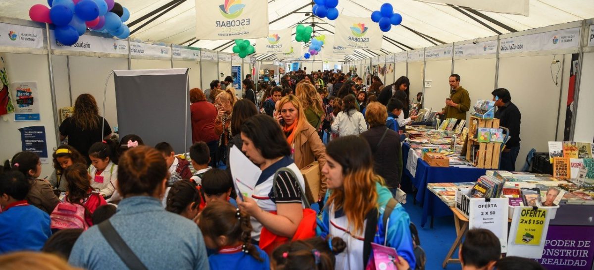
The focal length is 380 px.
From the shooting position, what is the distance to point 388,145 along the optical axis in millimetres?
4035

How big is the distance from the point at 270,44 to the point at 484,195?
9.95 metres

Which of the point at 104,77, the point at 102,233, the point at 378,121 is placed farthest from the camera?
the point at 104,77

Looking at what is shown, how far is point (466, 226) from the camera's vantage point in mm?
3520

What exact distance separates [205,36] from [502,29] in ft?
16.5

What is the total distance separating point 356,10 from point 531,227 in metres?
9.96

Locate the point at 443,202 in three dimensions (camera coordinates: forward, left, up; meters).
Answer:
(4.80, -1.86, -0.86)

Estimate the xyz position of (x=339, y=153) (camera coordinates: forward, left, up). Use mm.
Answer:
(1772, -198, -88)

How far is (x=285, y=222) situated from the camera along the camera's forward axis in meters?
1.90

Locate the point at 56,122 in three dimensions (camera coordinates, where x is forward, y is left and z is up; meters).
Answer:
(4.94, 3.15, 0.16)

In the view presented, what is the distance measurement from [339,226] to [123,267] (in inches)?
37.4

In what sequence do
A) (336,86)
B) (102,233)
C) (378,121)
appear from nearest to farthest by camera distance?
(102,233), (378,121), (336,86)

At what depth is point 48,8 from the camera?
4.41m

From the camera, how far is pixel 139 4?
20.9 ft

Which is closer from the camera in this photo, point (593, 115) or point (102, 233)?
point (102, 233)

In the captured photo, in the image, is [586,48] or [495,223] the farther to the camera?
[586,48]

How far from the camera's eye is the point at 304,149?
346 cm

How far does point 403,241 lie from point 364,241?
17 centimetres

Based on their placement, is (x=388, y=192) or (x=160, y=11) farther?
(x=160, y=11)

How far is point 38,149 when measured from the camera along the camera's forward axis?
4914 millimetres

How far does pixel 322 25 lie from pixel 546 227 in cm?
1715

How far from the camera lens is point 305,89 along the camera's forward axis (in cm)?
520

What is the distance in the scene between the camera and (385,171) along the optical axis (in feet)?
13.4
